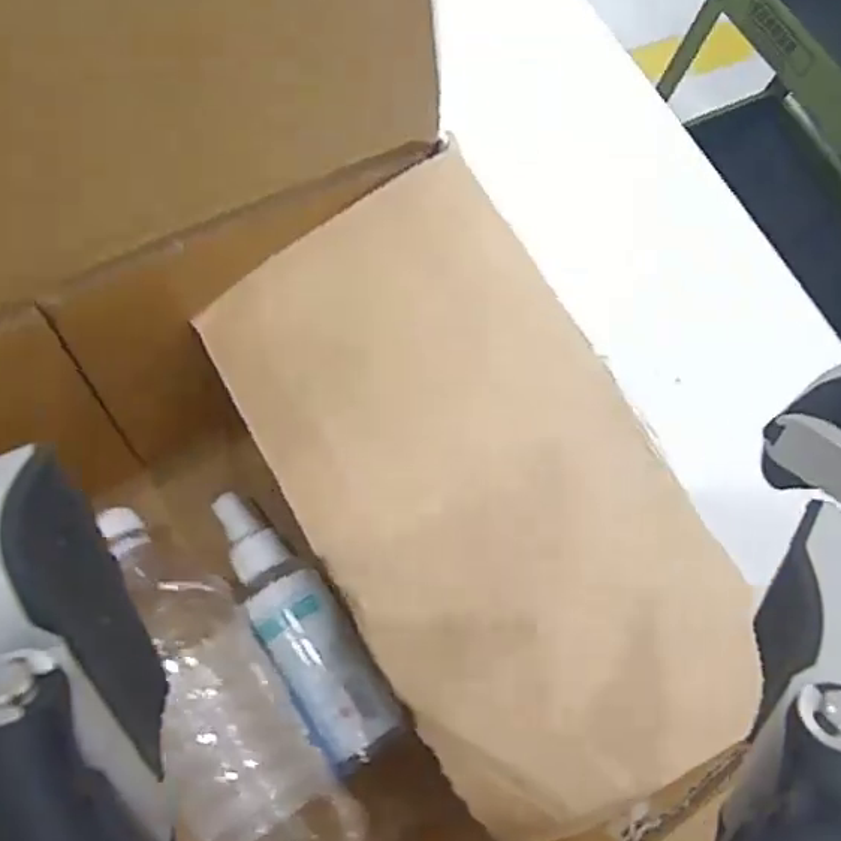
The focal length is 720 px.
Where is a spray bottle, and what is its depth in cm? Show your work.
Position in the image: (303, 651)
Opposite edges: (220, 495), (375, 753)
Size in the image = sqrt((375 - 220)^2 + (753 - 495)^2) = 301 px
Physical size: about 13.7 cm
Distance = focal length * physical size / size in the image = 720 * 13.7 / 301 = 32.8 cm
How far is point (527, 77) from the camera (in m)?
0.506
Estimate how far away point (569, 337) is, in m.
0.252
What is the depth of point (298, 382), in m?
0.268
